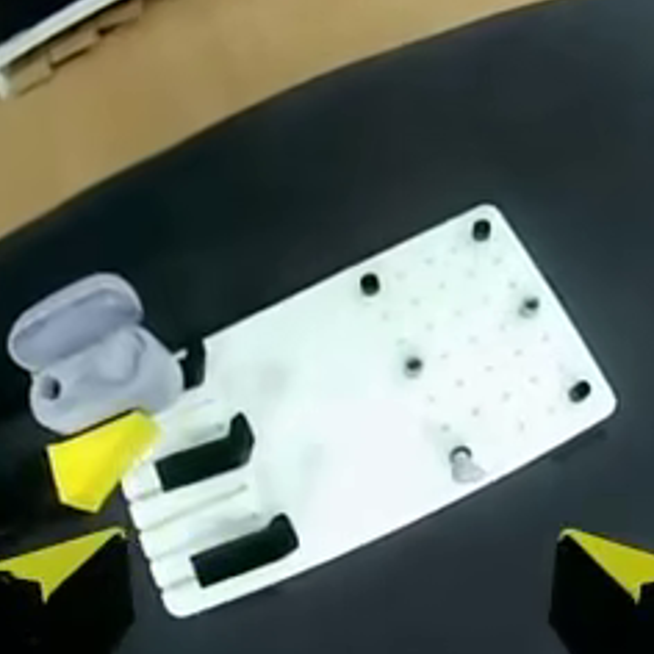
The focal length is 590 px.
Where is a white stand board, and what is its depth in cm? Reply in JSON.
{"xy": [489, 284], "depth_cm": 36.2}
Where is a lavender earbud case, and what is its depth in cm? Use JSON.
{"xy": [92, 353], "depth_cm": 17.8}
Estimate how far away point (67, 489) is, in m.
0.17
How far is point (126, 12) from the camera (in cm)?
160.8
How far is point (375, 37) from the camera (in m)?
1.46
